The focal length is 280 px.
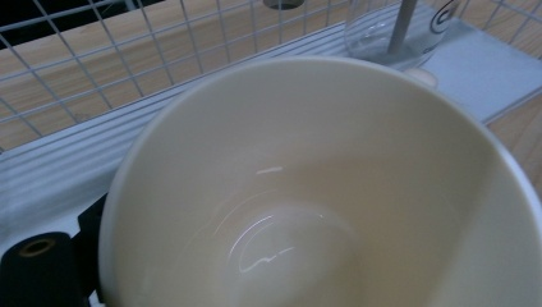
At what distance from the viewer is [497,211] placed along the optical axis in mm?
73

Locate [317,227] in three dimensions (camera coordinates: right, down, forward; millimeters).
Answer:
(21, 33, 127)

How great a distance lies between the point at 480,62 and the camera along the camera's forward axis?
0.225 m

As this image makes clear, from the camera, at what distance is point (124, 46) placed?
0.283m

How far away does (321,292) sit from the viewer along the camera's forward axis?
0.108 meters

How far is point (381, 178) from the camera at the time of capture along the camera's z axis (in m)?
0.105

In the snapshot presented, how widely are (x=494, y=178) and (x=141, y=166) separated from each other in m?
0.095

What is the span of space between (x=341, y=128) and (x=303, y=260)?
5.7 centimetres

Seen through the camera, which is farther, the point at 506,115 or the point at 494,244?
the point at 506,115

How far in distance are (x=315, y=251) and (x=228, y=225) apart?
3.9cm

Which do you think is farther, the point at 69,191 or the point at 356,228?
the point at 69,191

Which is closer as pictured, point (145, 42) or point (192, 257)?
point (192, 257)

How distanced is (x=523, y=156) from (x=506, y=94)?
0.157 ft

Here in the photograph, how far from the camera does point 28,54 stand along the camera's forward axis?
282mm

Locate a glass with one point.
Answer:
[395, 32]

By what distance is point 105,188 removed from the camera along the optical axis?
0.172 meters

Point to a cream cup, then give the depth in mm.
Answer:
[307, 192], 129 mm

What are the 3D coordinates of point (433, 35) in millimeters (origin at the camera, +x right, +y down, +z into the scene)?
(109, -80, 185)

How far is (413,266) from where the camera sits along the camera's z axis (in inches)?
3.65
